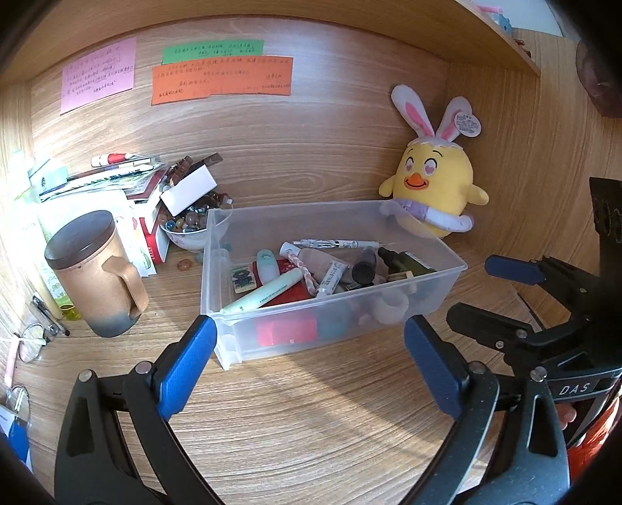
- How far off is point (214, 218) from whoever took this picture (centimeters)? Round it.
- 26 centimeters
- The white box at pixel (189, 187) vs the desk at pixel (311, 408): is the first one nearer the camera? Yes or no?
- no
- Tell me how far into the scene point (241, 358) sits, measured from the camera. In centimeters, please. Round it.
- 19 centimeters
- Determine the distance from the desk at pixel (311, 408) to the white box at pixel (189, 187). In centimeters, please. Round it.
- 27 centimeters
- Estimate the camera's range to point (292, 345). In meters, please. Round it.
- 0.20 meters
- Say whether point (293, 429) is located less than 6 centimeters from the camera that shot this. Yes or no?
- no
